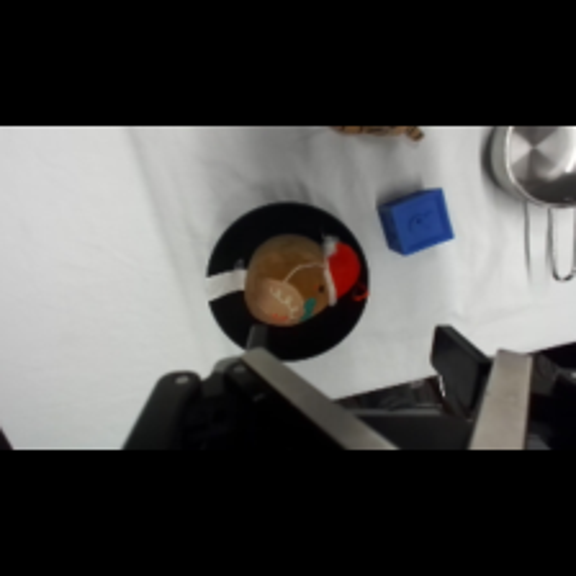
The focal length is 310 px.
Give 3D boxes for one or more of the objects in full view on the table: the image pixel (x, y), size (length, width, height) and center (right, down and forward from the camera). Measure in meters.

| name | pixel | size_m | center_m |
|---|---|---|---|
| blue cube | [417, 222] | [0.063, 0.060, 0.049] | [0.137, -0.075, 0.349] |

